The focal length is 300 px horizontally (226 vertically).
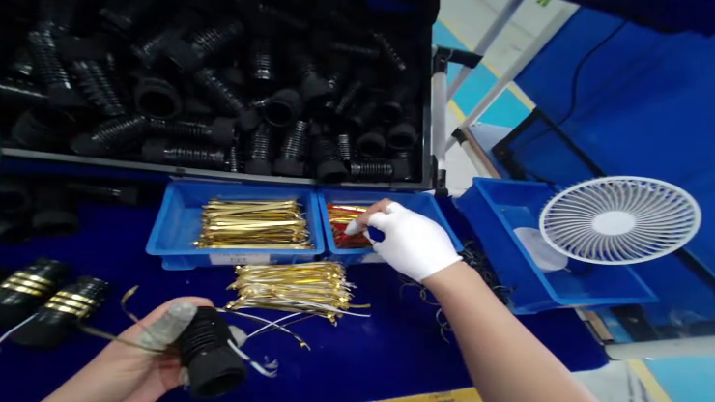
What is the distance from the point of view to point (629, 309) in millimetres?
510

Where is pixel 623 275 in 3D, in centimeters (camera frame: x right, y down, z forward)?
(42.7, 16.2, 50.8)

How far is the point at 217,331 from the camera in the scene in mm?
223

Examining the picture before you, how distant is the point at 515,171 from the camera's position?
2.419 feet

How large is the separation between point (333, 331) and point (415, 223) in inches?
8.01

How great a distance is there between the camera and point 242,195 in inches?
17.27

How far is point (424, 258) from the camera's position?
1.036 feet

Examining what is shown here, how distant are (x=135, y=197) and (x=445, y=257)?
0.419 meters

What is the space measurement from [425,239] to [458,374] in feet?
0.783

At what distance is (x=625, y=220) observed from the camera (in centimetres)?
40.0

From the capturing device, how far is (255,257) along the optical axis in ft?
1.190

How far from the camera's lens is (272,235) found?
395 millimetres

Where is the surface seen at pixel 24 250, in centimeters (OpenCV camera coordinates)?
(-38.4, 7.4, 30.8)

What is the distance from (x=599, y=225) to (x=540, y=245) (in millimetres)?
140

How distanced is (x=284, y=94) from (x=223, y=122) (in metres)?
0.086

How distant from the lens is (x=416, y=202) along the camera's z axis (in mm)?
518

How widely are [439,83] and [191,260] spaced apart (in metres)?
0.696

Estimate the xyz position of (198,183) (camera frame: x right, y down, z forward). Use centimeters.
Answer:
(-22.6, -3.2, 41.7)
